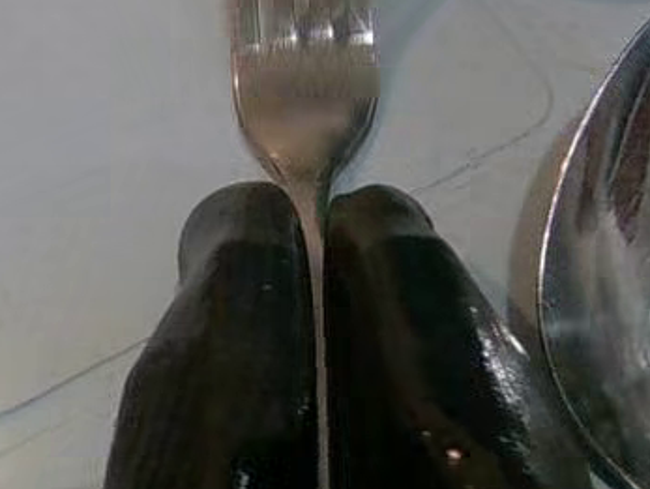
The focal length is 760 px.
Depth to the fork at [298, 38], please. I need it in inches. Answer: ~5.1 inches
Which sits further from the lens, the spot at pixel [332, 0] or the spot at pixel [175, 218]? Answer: The spot at pixel [332, 0]
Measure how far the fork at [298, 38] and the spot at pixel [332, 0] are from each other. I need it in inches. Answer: ~0.4 inches
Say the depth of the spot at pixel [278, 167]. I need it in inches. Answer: ~4.7 inches
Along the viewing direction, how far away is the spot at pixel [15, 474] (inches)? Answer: ~3.8 inches
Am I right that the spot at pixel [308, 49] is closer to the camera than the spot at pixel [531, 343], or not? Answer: Nope
